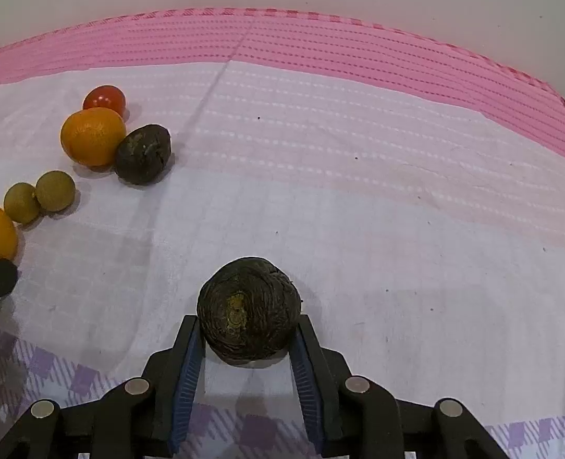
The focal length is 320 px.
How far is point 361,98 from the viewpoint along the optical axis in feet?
0.746

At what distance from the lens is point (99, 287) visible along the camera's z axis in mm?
129

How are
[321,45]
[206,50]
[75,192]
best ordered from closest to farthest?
[75,192] < [206,50] < [321,45]

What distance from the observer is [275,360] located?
0.120 m

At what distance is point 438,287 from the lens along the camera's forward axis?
0.471 ft

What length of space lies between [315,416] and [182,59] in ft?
0.945

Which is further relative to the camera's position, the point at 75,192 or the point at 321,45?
the point at 321,45

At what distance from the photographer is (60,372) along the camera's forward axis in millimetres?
104

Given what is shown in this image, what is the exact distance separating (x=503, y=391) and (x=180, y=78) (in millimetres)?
299

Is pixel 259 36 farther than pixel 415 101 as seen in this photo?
Yes

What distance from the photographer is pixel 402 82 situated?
25.2 cm

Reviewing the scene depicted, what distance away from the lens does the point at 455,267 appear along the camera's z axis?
5.94 inches

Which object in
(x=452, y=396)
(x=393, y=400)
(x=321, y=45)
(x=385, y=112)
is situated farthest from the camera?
(x=321, y=45)

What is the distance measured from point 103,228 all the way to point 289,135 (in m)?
0.122

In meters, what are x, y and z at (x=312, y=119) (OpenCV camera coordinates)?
(0.022, -0.074, 0.207)

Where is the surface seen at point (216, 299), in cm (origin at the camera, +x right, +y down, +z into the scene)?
(-2.3, 2.5, 11.0)

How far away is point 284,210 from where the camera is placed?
16.2 cm

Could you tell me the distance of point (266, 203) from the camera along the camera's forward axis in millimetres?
163

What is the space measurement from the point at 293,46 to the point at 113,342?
11.29 inches

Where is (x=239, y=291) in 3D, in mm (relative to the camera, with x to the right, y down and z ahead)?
(-15, 21, 109)

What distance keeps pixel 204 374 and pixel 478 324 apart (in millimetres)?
130

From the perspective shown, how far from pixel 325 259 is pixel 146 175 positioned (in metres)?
0.101

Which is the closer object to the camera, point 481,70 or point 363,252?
point 363,252
